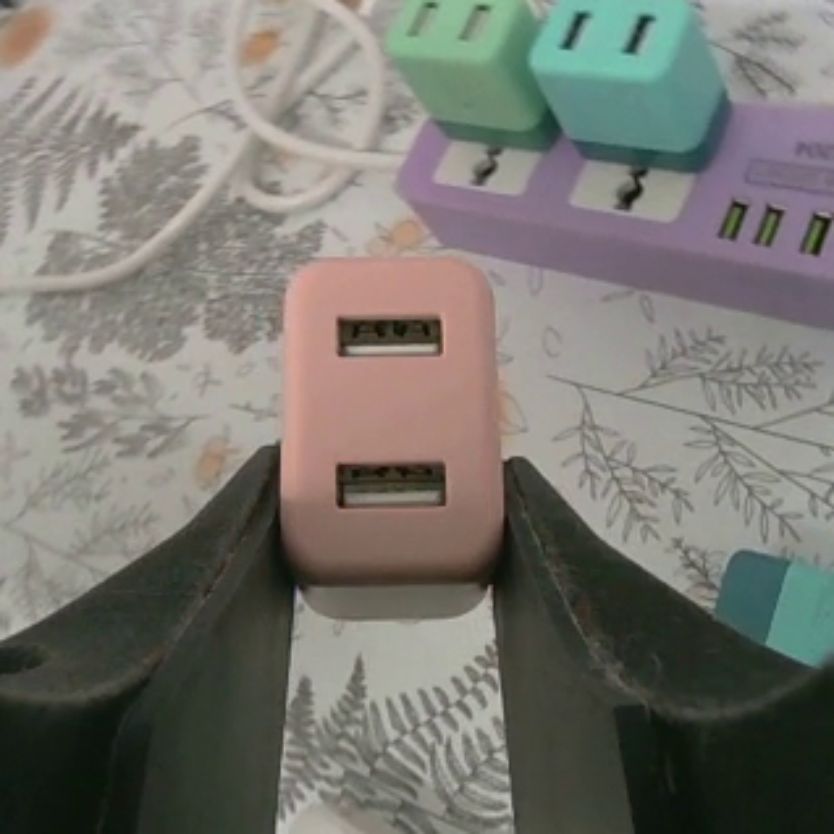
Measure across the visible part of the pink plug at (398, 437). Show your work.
Actual span ≈ 2.5 cm
Endpoints: (284, 437), (499, 437)
Apparent span = 499 − 284 = 215 px
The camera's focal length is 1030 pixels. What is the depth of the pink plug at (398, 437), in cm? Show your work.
Depth = focal length × actual span / apparent span = 1030 × 2.5 / 215 = 12.0 cm
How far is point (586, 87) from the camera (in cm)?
26.5
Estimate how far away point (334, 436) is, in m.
0.120
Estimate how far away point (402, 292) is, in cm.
12.4
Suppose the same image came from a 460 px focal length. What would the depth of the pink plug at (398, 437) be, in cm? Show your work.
Depth = focal length × actual span / apparent span = 460 × 2.5 / 215 = 5.3 cm
